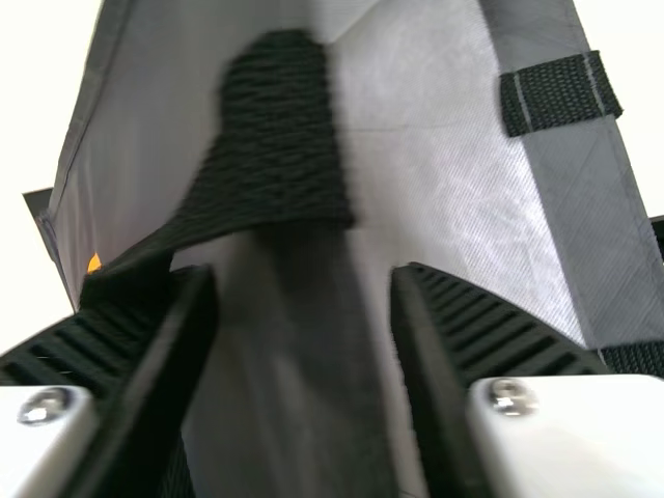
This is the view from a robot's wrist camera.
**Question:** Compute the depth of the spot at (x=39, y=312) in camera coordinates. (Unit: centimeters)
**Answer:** That's 37 cm.

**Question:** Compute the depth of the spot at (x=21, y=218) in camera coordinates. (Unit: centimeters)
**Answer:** That's 37 cm.

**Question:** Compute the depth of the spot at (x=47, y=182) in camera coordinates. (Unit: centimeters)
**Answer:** That's 39 cm.

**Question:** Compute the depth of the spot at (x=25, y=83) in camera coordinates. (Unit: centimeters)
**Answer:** That's 39 cm.

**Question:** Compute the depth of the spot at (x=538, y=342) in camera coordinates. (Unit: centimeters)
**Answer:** That's 8 cm.

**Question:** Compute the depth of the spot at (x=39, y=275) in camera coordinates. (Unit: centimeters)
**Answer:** That's 37 cm.

